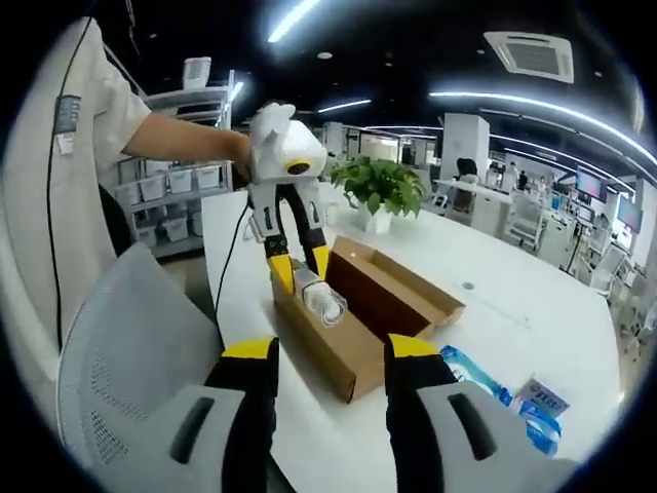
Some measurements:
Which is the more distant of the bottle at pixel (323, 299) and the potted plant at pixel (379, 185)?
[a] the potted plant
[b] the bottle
a
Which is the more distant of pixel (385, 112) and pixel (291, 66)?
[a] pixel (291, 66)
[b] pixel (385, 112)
b
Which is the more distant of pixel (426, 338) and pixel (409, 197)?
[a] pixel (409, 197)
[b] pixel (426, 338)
a
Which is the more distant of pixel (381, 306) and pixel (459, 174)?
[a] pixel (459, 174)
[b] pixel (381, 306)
a
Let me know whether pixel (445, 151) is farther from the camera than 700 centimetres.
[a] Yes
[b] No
b
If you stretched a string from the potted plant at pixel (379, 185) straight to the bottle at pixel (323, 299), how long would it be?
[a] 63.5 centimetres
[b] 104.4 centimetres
a
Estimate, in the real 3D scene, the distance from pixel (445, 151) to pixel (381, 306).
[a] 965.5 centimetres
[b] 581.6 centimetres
b
